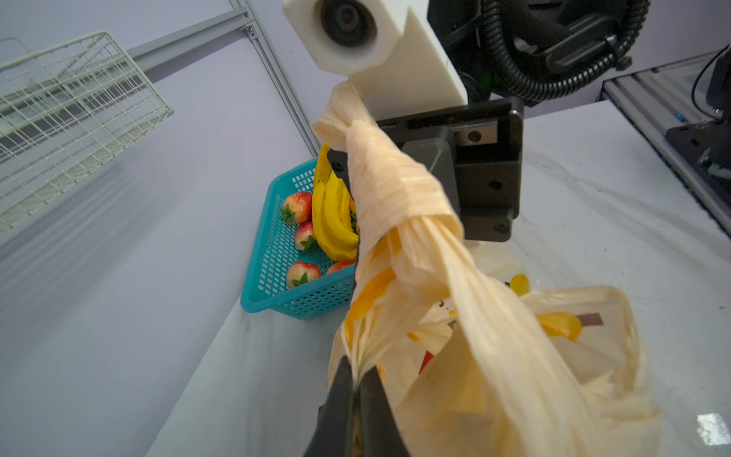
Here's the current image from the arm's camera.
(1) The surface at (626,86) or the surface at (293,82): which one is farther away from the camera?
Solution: surface at (293,82)
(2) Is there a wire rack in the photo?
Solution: Yes, a white wire rack is on the left.
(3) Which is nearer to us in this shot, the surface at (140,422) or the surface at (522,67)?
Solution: surface at (522,67)
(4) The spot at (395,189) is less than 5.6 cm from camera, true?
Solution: no
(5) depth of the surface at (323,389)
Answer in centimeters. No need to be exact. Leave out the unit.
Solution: 34
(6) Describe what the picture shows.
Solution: A gripper holds a pale orange plastic bag with some items in it above a white surface, with a teal basket of bananas and reddish fruit behind it, a white wire rack on the left, and robot equipment at the top.
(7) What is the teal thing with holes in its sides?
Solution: It is a plastic basket holding fruit.
